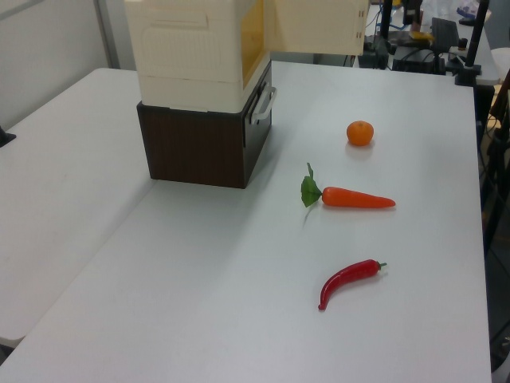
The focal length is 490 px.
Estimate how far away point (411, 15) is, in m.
1.149
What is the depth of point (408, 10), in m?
1.143
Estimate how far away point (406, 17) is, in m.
1.159
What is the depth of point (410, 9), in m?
1.137
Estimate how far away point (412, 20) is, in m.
1.156
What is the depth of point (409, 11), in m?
1.144
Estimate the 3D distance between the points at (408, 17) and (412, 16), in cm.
0.9
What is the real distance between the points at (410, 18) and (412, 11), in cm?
1.7
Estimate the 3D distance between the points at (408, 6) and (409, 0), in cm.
1.7
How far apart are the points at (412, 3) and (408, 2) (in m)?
0.027
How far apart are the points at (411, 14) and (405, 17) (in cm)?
1.6
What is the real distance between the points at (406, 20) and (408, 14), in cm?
1.6
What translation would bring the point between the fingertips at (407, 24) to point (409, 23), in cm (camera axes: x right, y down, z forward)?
0.4, 0.0, -0.7
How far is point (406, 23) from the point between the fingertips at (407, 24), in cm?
1.0
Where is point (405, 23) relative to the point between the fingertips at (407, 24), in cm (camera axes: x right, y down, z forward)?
-0.8, 0.1, -0.8
